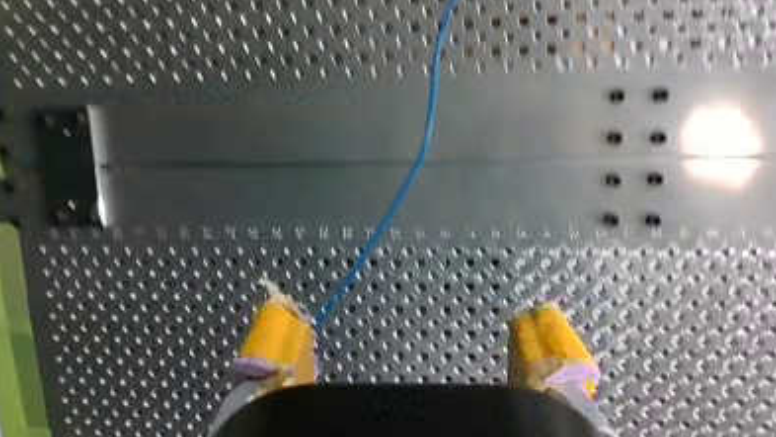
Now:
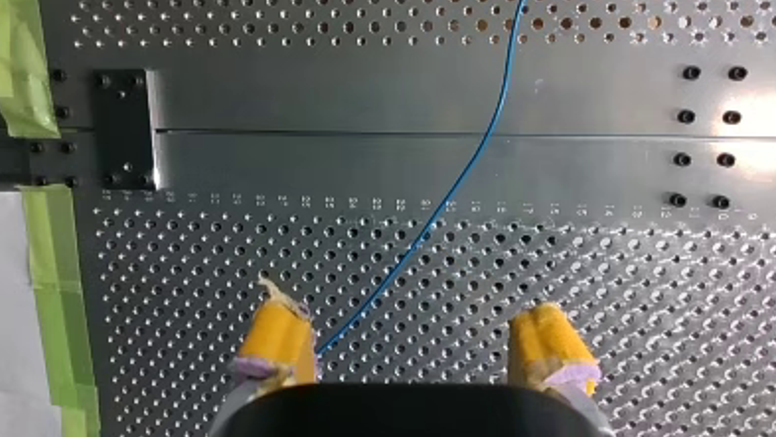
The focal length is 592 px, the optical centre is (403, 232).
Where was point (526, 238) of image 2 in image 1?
[470, 262]
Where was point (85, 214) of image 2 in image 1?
[33, 254]
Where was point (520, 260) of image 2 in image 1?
[466, 283]
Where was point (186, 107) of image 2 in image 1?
[130, 144]
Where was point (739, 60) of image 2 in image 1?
[661, 82]
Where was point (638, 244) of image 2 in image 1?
[577, 264]
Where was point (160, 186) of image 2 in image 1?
[107, 223]
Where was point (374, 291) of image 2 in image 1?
[323, 321]
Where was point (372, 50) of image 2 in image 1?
[310, 82]
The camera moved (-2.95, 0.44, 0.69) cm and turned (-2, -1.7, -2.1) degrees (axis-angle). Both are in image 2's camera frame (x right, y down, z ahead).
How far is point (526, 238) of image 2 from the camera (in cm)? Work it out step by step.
Match in image 1: (470, 262)
Lens distortion: small
Without the rotation = (470, 262) rotated by (2, 1.7, 2.1) degrees = (487, 244)
Parallax in x = 487 - 526 = -39 px
Pixels from centre = 487 - 403 = 84 px
Depth = (focal length * move right - pixels from centre * move ahead) / parallax = (592 * (-2.95) - 84 * 0.69) / (-39) = (-1746.4 - 57.96) / (-39) = -1804.36 / (-39) = 46.3 cm
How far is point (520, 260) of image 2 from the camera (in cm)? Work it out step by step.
Match in image 1: (466, 283)
Lens distortion: small
Without the rotation = (466, 283) rotated by (2, 1.7, 2.1) degrees = (482, 265)
Parallax in x = 482 - 520 = -38 px
Pixels from centre = 482 - 403 = 79 px
Depth = (focal length * move right - pixels from centre * move ahead) / parallax = (592 * (-2.95) - 79 * 0.69) / (-38) = (-1746.4 - 54.51) / (-38) = -1800.91 / (-38) = 47.4 cm
